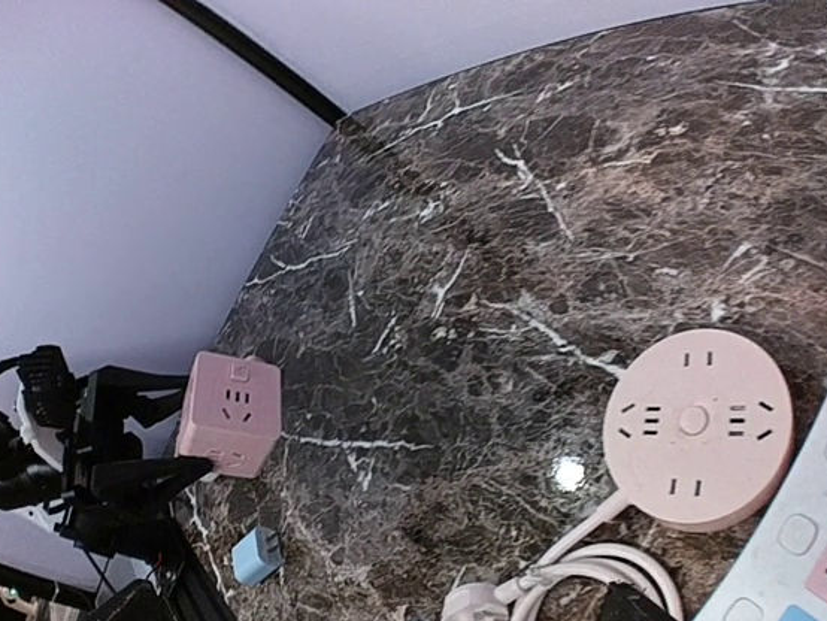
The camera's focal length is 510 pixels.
If you walked around to the far side and faced the camera, would the socket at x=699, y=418 be on your right or left relative to the plug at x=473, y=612?
=> left
With respect to the socket, does a leftward slide of the gripper in the camera image move it away from it or toward it?
=> away from it
When handing tools across in bottom-to-top image order, which of the plug or the socket passes over first?
=> the plug
To close the sideways distance to the plug, should the arm shift right or left as seen by the wrist camera?
=> right
